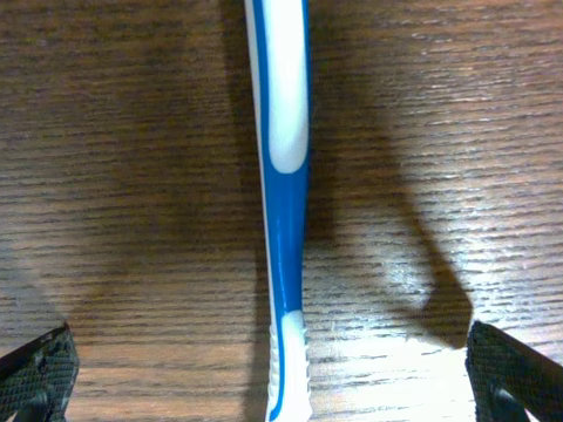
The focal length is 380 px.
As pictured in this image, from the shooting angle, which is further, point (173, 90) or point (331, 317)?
point (331, 317)

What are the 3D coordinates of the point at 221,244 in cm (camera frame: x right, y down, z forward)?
(-1.4, 0.8, 8.7)

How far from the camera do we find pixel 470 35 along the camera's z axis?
0.250ft

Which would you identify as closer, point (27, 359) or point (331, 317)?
point (27, 359)

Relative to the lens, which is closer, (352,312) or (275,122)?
(275,122)

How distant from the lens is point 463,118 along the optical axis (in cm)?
8.2

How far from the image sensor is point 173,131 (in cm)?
7.7

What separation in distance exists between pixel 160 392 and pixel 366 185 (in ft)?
0.254

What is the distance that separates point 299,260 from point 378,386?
5.0cm

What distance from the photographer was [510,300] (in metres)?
0.100

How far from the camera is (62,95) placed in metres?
0.073

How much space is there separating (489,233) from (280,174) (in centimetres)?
5.4

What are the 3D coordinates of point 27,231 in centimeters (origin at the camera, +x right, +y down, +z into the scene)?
(-5.8, 0.5, 8.2)

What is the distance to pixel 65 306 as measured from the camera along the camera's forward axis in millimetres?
90

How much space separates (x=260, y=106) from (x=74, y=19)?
1.52 inches

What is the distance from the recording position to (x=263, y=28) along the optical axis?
2.54 inches

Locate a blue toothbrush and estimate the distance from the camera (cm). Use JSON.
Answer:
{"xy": [284, 176], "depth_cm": 7.4}

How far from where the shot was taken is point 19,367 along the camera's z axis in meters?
0.071
